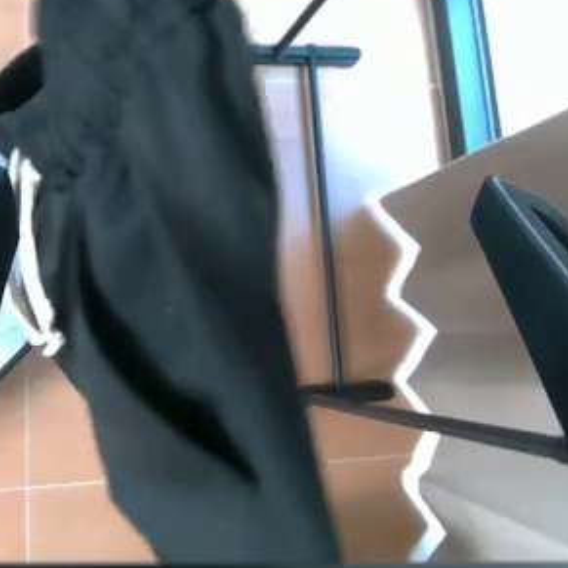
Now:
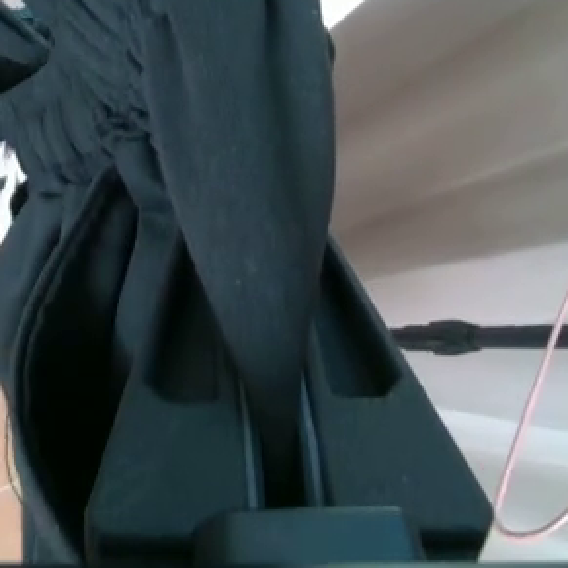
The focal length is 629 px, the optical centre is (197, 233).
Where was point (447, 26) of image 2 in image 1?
out of view
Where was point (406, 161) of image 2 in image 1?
out of view
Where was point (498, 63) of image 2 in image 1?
out of view
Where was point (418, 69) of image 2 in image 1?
out of view
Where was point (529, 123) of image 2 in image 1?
out of view
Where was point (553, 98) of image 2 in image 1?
out of view
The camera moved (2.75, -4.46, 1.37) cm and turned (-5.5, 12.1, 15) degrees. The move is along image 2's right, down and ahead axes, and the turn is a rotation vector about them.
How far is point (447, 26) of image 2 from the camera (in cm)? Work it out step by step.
Match in image 1: out of view, so can't triangulate
Depth by eye ≈ 84.9 cm
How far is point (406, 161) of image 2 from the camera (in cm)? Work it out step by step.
Match in image 1: out of view, so can't triangulate
Depth by eye ≈ 99.2 cm
